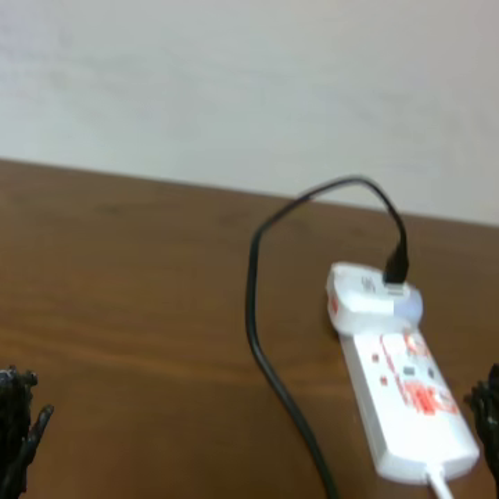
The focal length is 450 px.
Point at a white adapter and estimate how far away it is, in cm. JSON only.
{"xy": [423, 448], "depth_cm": 26.2}
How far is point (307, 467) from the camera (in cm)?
26.7
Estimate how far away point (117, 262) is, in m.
0.431
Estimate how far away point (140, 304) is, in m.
0.381
